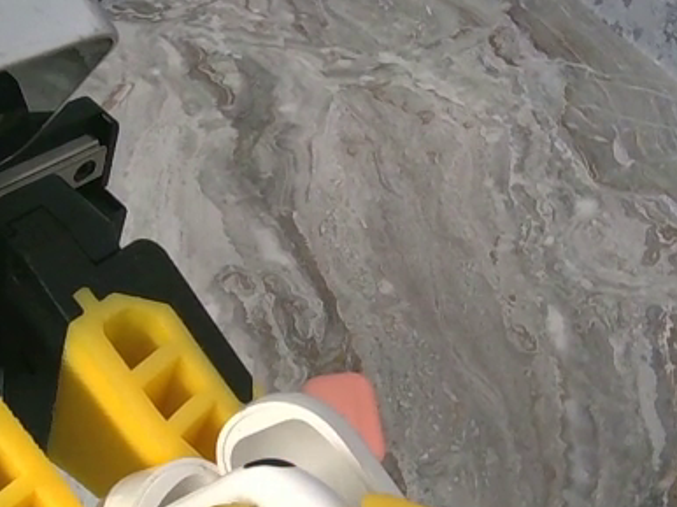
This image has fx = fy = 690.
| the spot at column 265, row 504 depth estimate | 9cm |
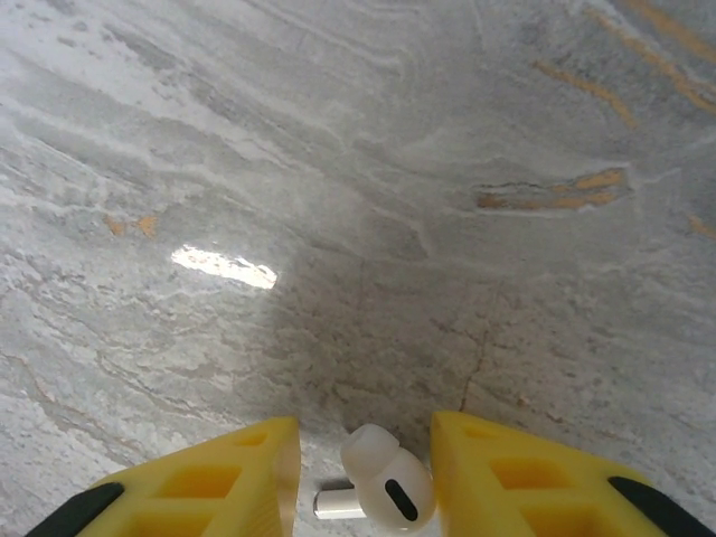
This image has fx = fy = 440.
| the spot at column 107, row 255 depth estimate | 9cm |
